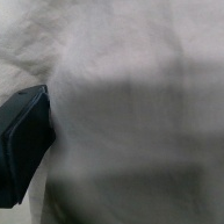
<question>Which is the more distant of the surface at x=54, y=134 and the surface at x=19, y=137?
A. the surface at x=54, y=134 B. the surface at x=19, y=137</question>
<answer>A</answer>
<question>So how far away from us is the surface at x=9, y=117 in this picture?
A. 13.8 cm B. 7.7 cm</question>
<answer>B</answer>
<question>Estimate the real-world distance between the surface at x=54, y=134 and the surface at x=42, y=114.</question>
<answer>1.0 cm.</answer>
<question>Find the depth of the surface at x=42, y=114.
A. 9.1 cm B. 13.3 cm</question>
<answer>A</answer>
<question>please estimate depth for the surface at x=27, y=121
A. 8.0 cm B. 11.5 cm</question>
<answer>A</answer>
